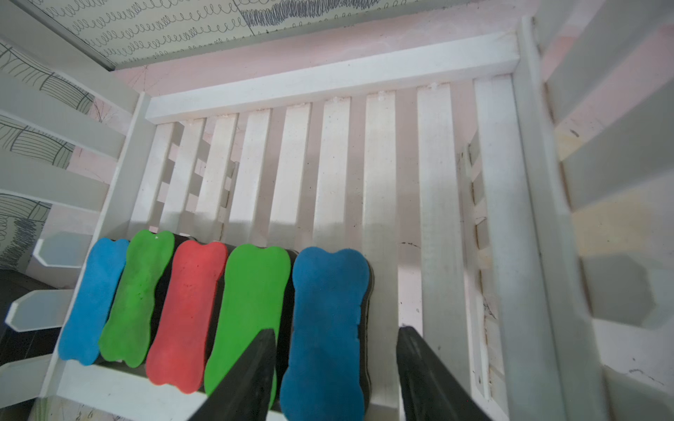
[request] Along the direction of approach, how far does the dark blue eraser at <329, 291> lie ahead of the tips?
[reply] about 19 millimeters
